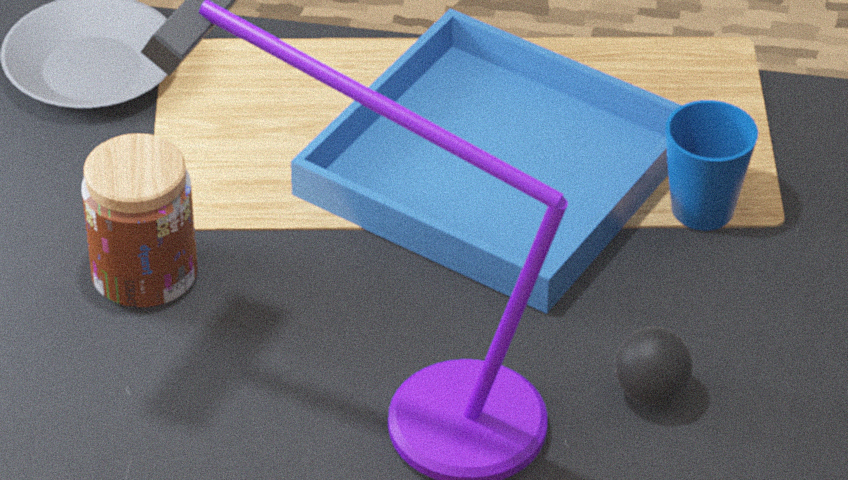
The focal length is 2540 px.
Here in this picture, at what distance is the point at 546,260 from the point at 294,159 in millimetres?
213

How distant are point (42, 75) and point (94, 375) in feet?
1.131

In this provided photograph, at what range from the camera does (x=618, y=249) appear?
6.470 ft

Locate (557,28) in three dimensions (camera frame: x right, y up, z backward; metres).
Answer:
(0.182, 0.289, -3.463)

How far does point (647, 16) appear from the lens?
3.484 metres

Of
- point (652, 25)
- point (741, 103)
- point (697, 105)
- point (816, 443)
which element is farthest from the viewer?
point (652, 25)

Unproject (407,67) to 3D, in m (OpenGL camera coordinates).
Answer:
(-0.014, 0.141, -2.081)

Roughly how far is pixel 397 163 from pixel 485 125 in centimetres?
8.5

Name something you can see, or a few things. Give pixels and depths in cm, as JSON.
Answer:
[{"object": "cup", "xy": [708, 161], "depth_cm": 192.1}, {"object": "plate", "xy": [83, 52], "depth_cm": 213.2}]

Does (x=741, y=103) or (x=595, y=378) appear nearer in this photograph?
(x=595, y=378)

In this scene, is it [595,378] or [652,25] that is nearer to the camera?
[595,378]

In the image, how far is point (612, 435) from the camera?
1.832 meters

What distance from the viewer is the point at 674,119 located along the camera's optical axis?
1961mm

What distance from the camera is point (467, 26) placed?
2.114m

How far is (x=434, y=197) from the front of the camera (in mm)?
2004

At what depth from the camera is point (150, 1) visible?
137.64 inches

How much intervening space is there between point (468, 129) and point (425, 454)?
0.364 m

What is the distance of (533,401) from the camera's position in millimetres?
1831
